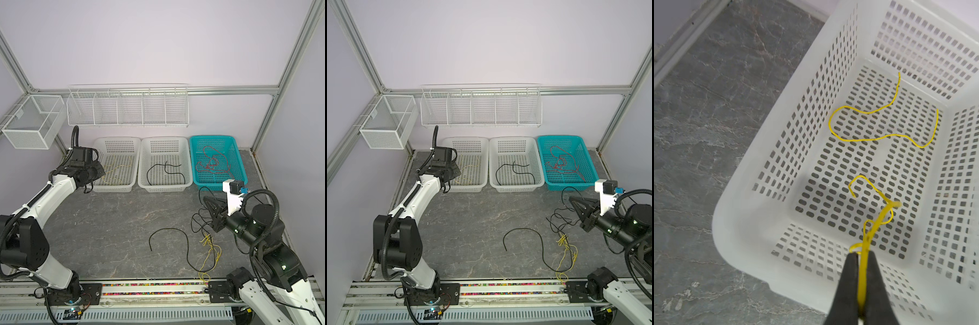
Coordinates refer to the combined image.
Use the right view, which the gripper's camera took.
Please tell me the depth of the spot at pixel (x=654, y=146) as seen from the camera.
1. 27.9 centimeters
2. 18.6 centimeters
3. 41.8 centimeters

1

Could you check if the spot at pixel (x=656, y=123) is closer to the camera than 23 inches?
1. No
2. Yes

2

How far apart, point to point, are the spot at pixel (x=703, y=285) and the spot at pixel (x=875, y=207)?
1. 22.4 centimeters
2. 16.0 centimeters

1

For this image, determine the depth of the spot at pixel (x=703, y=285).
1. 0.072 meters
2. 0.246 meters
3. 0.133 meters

2

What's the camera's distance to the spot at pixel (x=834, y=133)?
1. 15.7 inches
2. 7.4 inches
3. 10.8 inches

3

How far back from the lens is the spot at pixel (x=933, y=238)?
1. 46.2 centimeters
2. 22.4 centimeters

2

